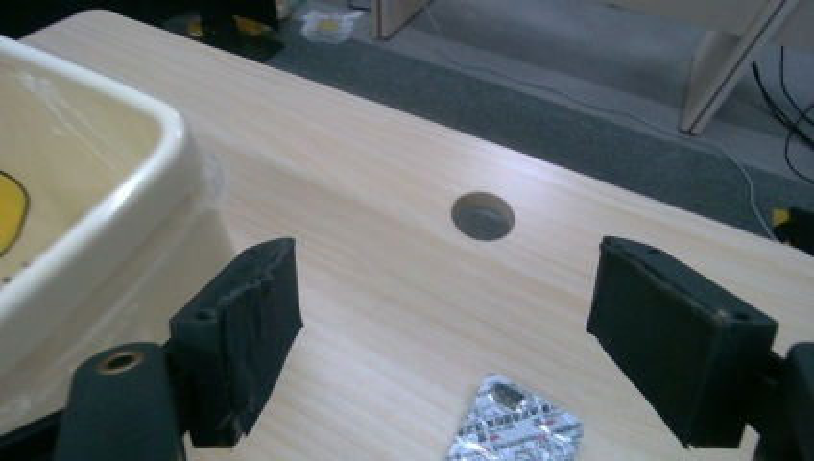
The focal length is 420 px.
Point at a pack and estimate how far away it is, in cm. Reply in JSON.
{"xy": [519, 429], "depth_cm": 22.0}
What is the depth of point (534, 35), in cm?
167.1
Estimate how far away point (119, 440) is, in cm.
4.6
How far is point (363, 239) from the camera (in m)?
0.309
